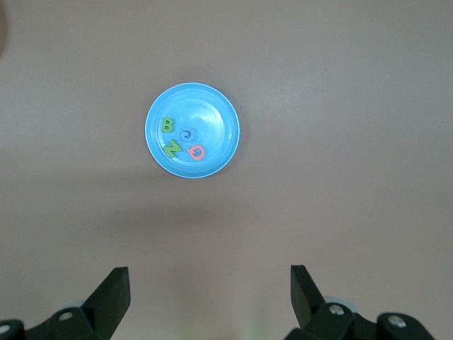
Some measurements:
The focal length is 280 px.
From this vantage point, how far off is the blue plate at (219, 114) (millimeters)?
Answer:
587 millimeters.
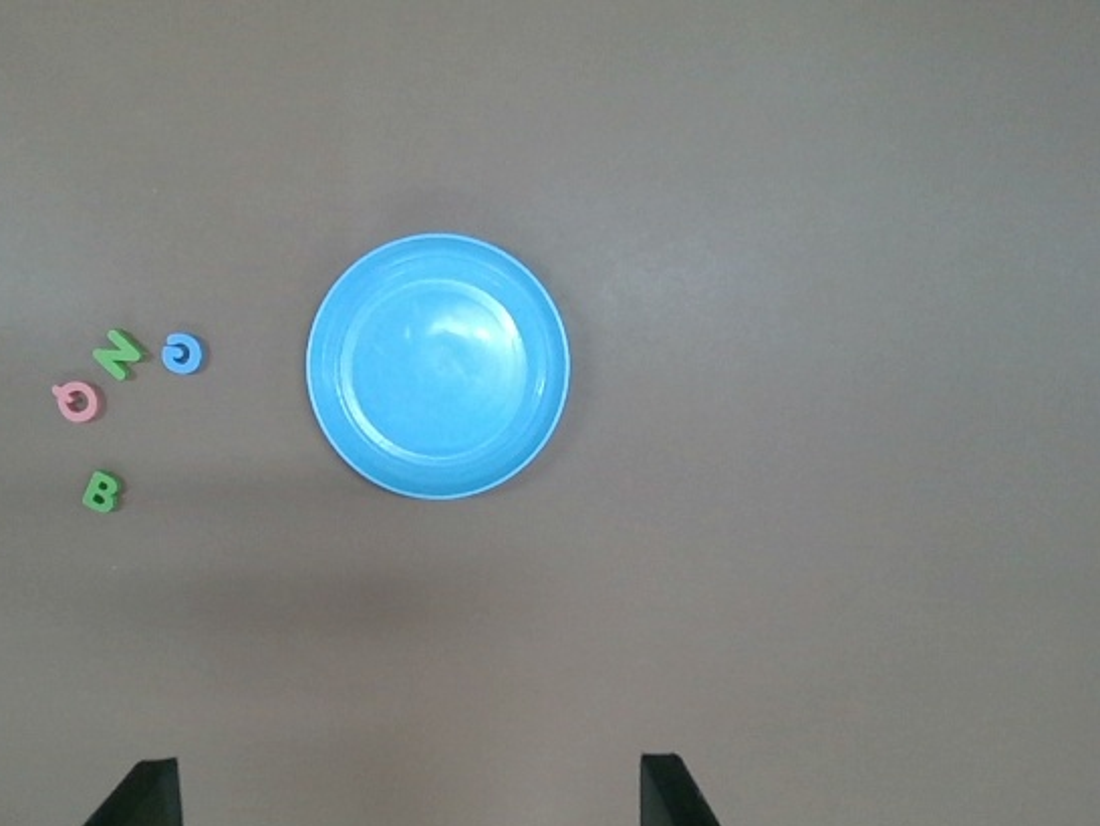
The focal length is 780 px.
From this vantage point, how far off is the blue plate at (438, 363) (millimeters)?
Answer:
605 millimeters.
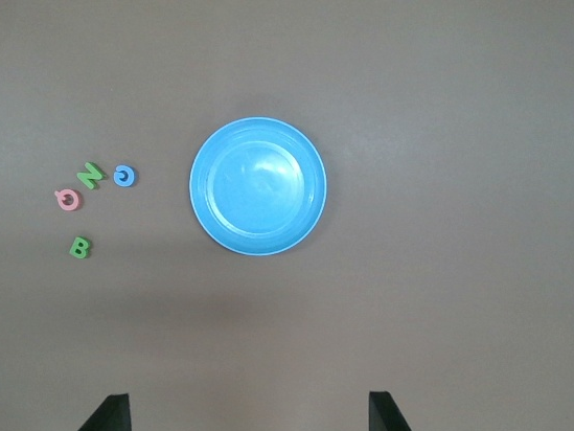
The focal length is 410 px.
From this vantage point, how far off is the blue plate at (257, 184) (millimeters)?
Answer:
603 millimeters.
